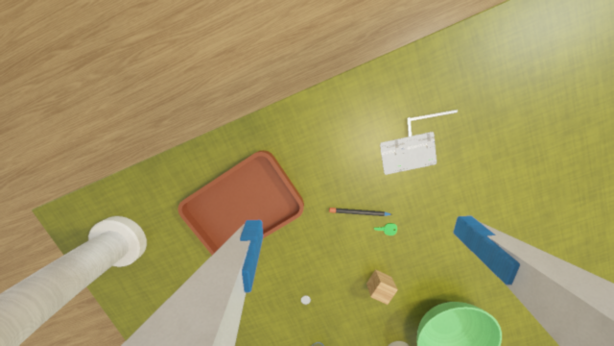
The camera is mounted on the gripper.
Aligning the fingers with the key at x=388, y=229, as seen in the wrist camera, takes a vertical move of 7.3 inches down.
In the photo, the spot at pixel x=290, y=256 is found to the left of the gripper.
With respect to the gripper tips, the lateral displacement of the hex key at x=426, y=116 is 6.9 inches right.
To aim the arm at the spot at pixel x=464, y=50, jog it 8.8 inches right and 3.9 inches up.
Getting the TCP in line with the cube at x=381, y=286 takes 4.5 inches right and 10.7 inches down.
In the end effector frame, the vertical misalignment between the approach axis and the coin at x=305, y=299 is 13.1 inches down.
